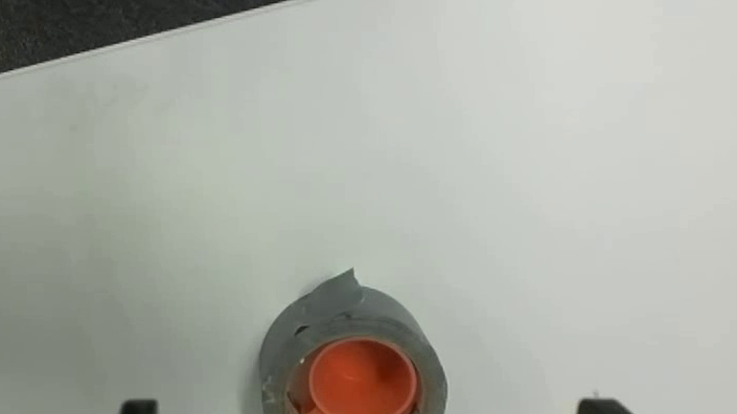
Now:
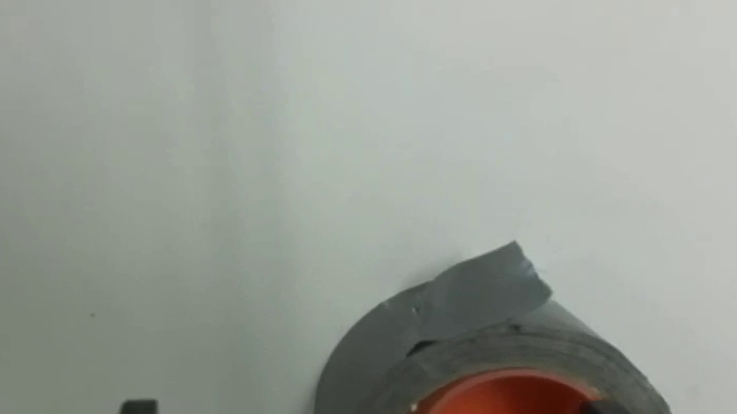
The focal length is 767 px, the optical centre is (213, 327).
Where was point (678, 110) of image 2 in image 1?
[441, 186]
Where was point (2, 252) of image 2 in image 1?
[74, 293]
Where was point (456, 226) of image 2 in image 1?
[327, 258]
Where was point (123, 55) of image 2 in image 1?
[133, 182]
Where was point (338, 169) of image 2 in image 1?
[257, 233]
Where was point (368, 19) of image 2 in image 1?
[264, 153]
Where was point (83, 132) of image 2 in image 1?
[114, 224]
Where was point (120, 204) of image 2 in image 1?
[138, 261]
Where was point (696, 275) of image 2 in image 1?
[467, 274]
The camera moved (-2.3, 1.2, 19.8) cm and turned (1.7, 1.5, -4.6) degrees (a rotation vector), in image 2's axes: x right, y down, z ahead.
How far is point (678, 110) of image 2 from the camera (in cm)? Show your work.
Same point in image 1: (441, 186)
Lens distortion: small
Without the rotation = (441, 186) rotated by (-1.7, -1.5, 4.6) degrees = (428, 228)
Shift in x = 428 - 678 = -250 px
Pixels from centre = 428 - 213 = 215 px
Depth = (focal length * move right - pixels from centre * move ahead) / shift = (767 * (-2.3) - 215 * 19.8) / (-250) = (-1764.1 - 4257) / (-250) = -6021.1 / (-250) = 24.1 cm
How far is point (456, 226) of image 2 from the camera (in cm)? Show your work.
Same point in image 1: (327, 258)
Lens distortion: small
Without the rotation = (327, 258) rotated by (-1.7, -1.5, 4.6) degrees = (311, 290)
Shift in x = 311 - 456 = -145 px
Pixels from centre = 311 - 213 = 98 px
Depth = (focal length * move right - pixels from centre * move ahead) / shift = (767 * (-2.3) - 98 * 19.8) / (-145) = (-1764.1 - 1940.4) / (-145) = -3704.5 / (-145) = 25.5 cm
